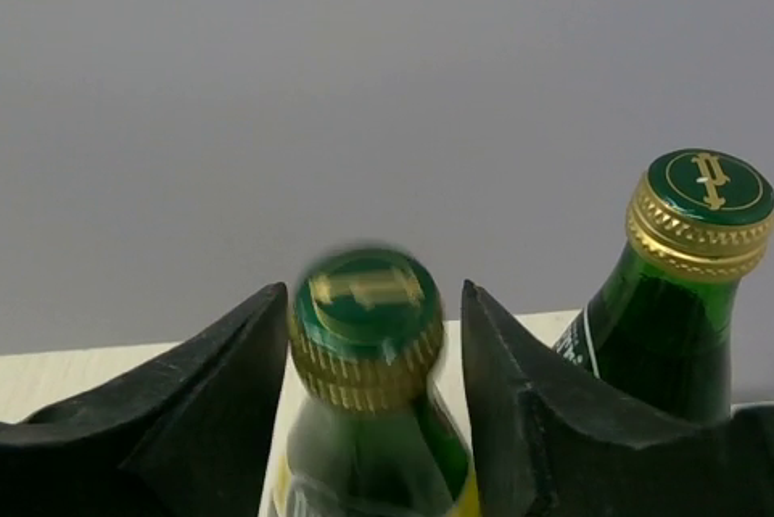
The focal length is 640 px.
What distance is the bottle near [375, 512] from the camera at? Round it. It's about 0.13m away.
